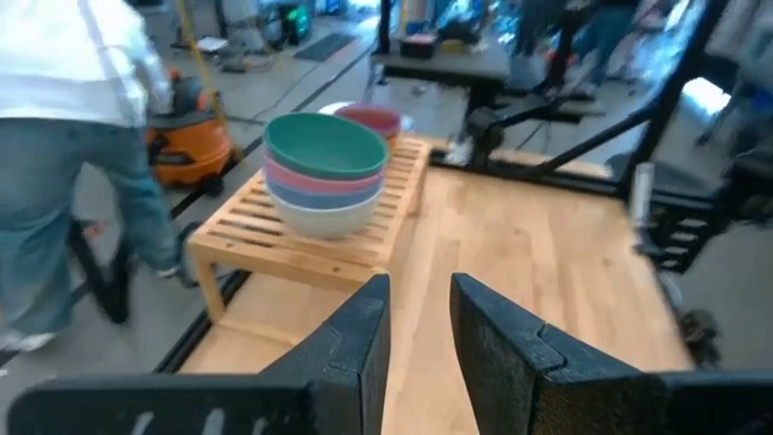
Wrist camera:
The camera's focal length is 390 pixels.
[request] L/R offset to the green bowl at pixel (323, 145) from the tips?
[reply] Something like 10.0 centimeters left.
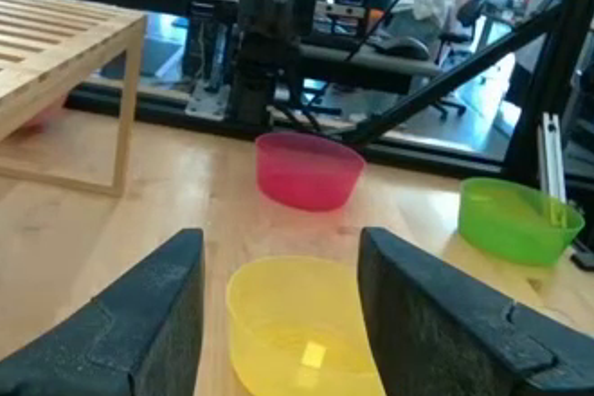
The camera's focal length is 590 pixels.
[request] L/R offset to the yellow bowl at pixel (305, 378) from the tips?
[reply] Something like 2.8 centimeters right.
